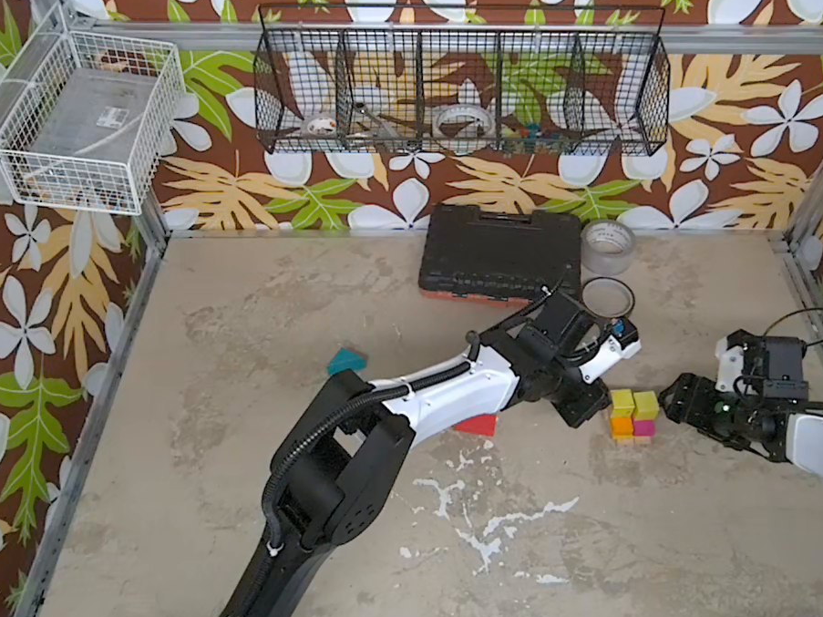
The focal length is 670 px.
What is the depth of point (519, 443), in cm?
96.5
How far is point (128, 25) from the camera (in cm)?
94.4
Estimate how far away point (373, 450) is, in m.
0.55
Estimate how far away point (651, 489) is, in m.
0.93
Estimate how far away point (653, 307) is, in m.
1.13
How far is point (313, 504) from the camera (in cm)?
56.8
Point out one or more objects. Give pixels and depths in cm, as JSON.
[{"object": "teal triangular block", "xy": [344, 359], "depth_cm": 103.6}, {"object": "red rectangular block", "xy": [485, 425], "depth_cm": 98.6}, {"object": "small yellow cube block", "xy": [646, 408], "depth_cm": 92.8}, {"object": "white wire basket", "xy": [86, 121], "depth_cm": 87.4}, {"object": "black tool case", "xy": [473, 253], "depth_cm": 114.9}, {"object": "brown tape roll", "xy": [608, 296], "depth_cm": 113.0}]
